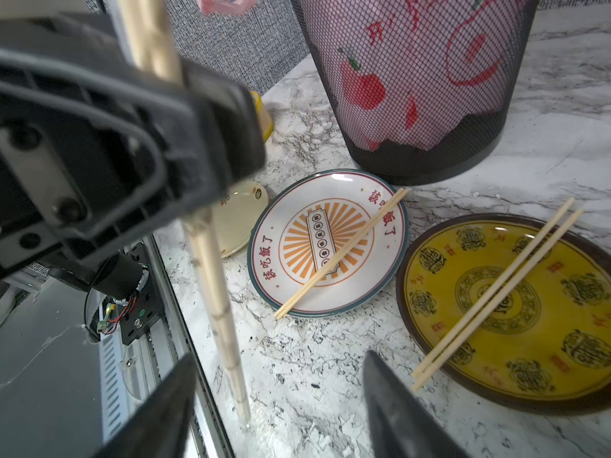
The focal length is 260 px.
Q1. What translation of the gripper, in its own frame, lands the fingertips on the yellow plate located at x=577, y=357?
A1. 0.204 metres right; 0.068 metres down; 0.058 metres forward.

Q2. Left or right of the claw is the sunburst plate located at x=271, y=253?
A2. Left.

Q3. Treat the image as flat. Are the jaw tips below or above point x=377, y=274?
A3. Below.

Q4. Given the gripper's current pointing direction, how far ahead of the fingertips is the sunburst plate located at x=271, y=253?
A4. 0.233 metres.

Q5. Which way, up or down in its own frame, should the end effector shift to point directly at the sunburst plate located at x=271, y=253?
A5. Down.

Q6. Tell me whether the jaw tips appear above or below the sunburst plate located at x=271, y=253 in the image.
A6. Below.

